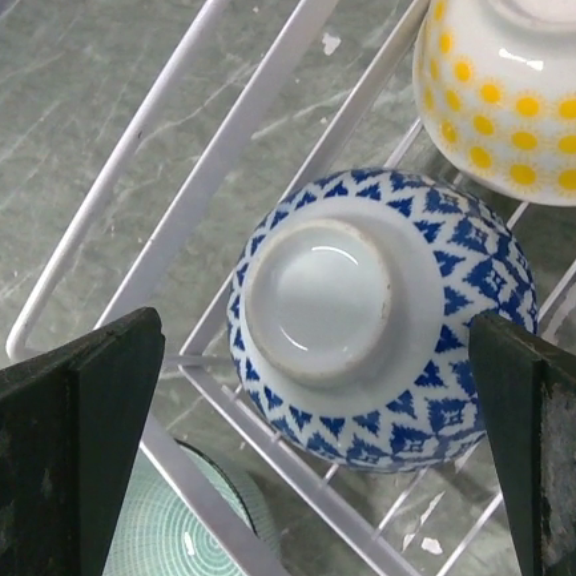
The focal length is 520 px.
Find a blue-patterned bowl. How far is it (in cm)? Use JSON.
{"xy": [365, 277], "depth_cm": 14.9}
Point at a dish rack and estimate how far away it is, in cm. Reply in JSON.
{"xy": [305, 24], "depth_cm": 17.3}
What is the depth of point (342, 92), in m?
0.286
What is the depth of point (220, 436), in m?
0.280
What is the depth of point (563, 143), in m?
0.161
